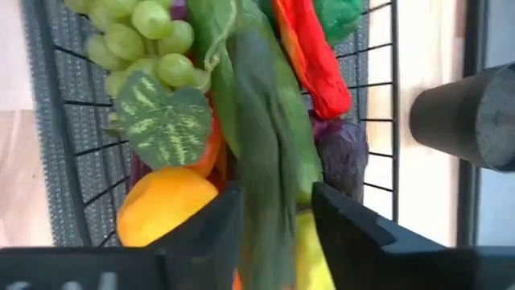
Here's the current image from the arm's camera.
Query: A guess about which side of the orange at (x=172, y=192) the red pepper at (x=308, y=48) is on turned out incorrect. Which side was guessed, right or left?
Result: left
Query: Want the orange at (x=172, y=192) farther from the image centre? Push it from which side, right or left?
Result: right
